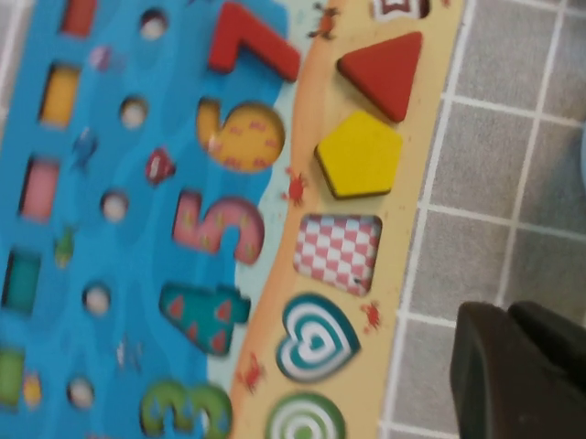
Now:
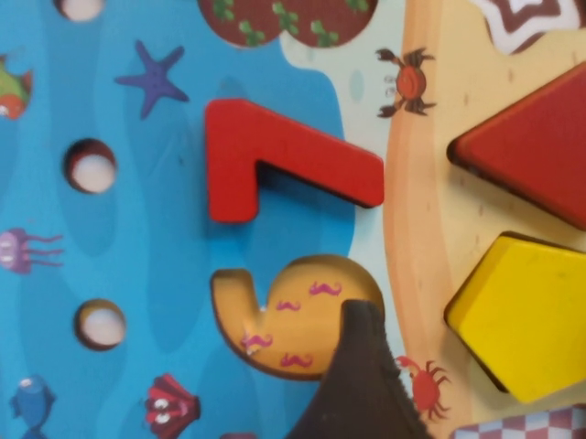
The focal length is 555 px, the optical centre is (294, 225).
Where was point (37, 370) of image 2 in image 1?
[93, 128]
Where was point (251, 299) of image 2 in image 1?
[216, 119]
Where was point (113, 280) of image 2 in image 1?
[147, 88]
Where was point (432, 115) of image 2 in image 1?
[333, 42]
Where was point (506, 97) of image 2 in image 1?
[371, 43]
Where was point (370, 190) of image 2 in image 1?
[290, 67]
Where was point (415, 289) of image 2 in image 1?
[303, 132]
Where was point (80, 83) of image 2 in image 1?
out of view
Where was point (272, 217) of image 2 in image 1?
[239, 75]
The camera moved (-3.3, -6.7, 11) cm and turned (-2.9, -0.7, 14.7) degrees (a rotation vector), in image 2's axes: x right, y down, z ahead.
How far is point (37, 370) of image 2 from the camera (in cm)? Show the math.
Same point in image 1: (93, 128)
Lens distortion: small
With the camera's turn undone = (93, 128) rotated by (2.9, 0.7, -14.7) degrees = (77, 153)
Disparity in y = 153 - 370 = -217 px
Pixels from centre = 153 - 225 = -72 px
Depth = (focal length * move down - pixels from centre * move ahead) / disparity = (555 * (-6.7) - (-72) * 11) / (-217) = (-3718.5 - (-792)) / (-217) = -2926.5 / (-217) = 13.5 cm
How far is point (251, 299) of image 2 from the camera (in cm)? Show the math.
Same point in image 1: (216, 119)
Lens distortion: small
With the camera's turn undone = (216, 119) rotated by (2.9, 0.7, -14.7) degrees = (194, 113)
Disparity in y = 113 - 299 = -186 px
Pixels from centre = 113 - 225 = -112 px
Depth = (focal length * move down - pixels from centre * move ahead) / disparity = (555 * (-6.7) - (-112) * 11) / (-186) = (-3718.5 - (-1232)) / (-186) = -2486.5 / (-186) = 13.4 cm
